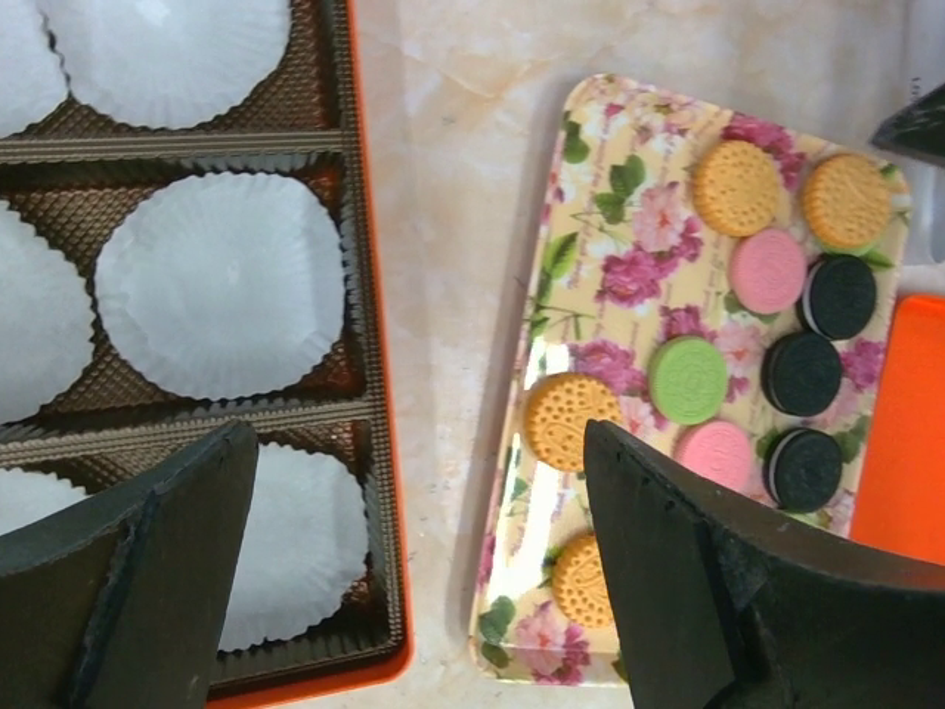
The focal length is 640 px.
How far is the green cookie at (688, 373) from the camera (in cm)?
33.1
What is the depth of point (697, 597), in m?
0.089
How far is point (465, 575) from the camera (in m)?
0.317
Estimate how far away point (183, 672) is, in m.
0.106
